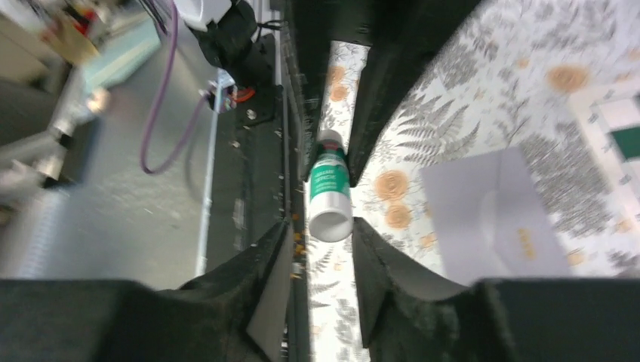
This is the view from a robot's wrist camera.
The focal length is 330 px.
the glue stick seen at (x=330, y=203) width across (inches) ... 0.7
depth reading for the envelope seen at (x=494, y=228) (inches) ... 13.2
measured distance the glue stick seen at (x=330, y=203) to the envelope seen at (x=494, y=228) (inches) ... 10.6
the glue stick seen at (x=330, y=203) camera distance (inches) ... 5.3
